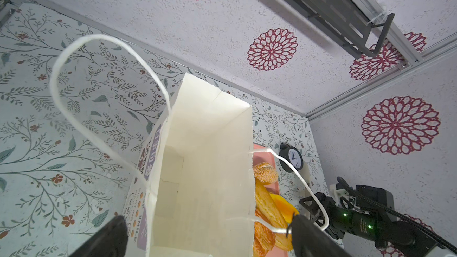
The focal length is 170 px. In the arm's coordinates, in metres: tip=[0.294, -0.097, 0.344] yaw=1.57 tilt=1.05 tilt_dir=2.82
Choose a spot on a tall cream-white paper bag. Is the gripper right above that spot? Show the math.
Tall cream-white paper bag: pixel (197, 231)
Going straight down, the gripper lands at: (128, 228)
Offset right in the picture ≈ 0.090 m
Offset up in the picture ≈ -0.006 m
Picture right, in the arm's axes = (cos(yaw), sin(yaw)) = (cos(1.57), sin(1.57)) = (0.001, 1.000)
Picture up, in the arm's axes = (-sin(yaw), cos(yaw)) = (-1.000, 0.001)
Move = offset right · picture right + offset up · picture up = 0.090 · (0.001, 1.000) + (-0.006) · (-1.000, 0.001) = (0.006, 0.090) m
Target = tip + move = (0.294, -0.097) + (0.006, 0.090) = (0.300, -0.007) m
Distance to move = √(0.006² + 0.090²) = 0.090 m
Lined up (within 0.02 m)? 0.090 ≥ 0.02, so no
